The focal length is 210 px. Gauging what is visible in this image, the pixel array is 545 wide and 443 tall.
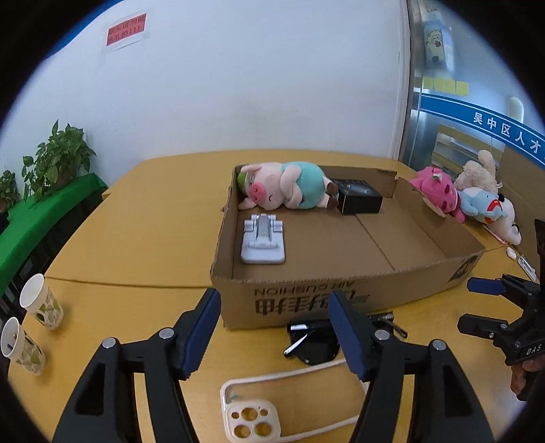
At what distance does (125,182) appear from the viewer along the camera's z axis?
613 millimetres

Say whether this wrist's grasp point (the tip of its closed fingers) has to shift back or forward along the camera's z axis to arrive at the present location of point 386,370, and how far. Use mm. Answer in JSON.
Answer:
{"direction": "back", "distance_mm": 78}

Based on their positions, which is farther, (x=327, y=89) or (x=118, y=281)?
(x=327, y=89)

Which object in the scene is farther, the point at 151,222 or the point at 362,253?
the point at 151,222

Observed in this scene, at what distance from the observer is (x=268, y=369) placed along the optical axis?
0.628ft

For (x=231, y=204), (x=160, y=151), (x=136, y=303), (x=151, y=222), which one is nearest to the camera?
(x=136, y=303)

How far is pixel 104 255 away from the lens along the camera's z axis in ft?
1.024

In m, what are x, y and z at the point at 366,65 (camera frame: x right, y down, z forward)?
(0.447, -0.825, 0.693)

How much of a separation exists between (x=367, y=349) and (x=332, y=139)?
1.039 m

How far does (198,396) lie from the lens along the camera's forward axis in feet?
0.519

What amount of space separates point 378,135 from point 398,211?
69.7 cm

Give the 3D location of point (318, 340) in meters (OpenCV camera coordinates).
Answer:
(0.051, 0.119, 0.214)

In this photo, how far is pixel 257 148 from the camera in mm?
923

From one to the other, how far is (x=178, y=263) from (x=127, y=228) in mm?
198

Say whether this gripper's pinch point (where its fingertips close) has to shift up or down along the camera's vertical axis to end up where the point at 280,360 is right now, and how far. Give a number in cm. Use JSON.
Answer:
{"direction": "down", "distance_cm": 10.1}

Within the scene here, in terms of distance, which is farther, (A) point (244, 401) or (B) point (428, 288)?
(B) point (428, 288)

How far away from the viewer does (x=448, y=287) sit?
0.261m

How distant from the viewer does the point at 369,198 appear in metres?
0.423

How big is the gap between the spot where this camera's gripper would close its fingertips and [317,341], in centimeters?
12.8

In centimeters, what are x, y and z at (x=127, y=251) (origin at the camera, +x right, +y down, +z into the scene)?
(-27.8, 2.9, 32.8)

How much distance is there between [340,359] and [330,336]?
31mm

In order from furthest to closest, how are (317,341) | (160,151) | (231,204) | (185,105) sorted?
(160,151)
(185,105)
(231,204)
(317,341)

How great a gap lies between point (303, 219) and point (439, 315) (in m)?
0.311

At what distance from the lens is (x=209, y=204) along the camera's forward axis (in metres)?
0.471

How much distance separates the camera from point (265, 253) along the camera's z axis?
311 millimetres

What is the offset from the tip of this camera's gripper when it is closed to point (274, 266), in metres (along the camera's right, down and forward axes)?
(0.001, 0.010, 0.179)

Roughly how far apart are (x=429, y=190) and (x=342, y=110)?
60.1cm
